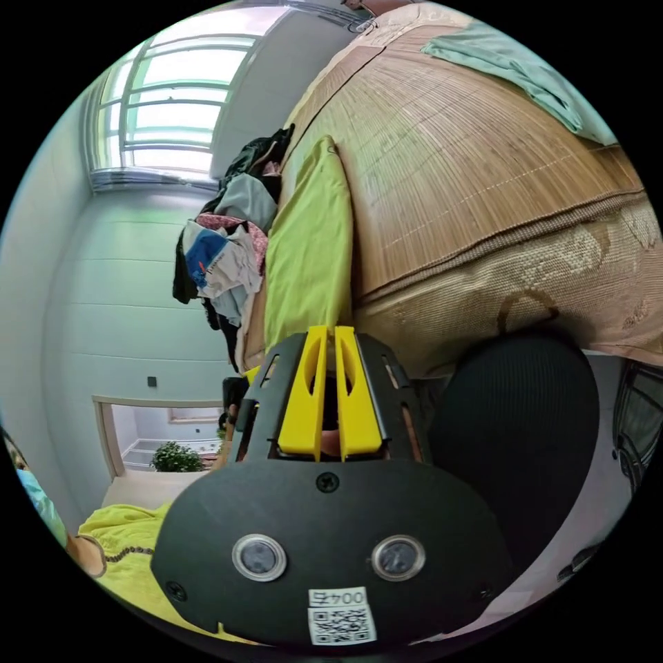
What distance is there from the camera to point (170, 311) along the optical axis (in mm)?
1673

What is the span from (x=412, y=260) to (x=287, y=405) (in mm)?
149

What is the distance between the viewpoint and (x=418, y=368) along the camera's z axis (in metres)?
0.219

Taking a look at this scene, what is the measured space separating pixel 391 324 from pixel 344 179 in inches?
9.69

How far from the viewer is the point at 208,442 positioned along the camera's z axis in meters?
3.566

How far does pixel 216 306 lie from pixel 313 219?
0.894 metres

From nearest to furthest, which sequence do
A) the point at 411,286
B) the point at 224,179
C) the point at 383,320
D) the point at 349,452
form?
the point at 349,452
the point at 411,286
the point at 383,320
the point at 224,179

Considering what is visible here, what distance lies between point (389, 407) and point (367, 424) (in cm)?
1.2

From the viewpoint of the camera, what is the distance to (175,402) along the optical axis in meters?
1.567

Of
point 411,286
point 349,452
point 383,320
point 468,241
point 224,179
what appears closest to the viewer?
point 349,452

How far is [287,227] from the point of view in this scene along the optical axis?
0.410m

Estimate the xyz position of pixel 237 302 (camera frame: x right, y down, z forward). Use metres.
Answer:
(-0.459, -0.161, 0.843)

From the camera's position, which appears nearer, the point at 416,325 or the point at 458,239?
the point at 458,239

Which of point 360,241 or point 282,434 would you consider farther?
point 360,241

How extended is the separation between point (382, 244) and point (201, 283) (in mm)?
812

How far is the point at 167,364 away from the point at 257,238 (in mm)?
1907

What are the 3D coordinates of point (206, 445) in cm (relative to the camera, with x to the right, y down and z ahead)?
(-296.2, 252.1, 350.1)

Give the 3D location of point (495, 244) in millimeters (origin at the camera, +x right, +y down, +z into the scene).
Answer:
(107, -61, 92)

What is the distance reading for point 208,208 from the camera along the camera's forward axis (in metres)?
0.685

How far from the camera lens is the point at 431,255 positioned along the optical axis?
0.446 feet

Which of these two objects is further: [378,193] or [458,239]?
[378,193]

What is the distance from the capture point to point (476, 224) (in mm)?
101

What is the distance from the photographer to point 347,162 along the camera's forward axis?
249 millimetres
